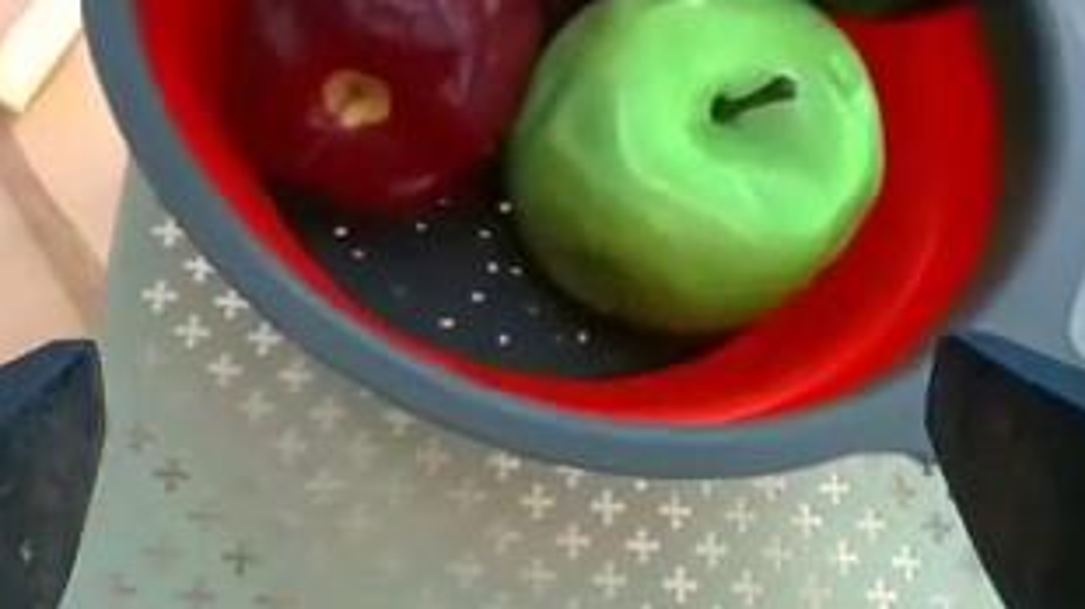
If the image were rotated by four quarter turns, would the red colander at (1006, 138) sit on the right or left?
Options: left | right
right
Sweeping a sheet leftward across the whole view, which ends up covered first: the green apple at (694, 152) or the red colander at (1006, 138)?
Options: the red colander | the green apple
the red colander
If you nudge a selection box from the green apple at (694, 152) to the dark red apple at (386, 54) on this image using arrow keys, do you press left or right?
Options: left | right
left
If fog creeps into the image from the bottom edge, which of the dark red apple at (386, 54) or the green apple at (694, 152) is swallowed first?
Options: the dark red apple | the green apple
the green apple
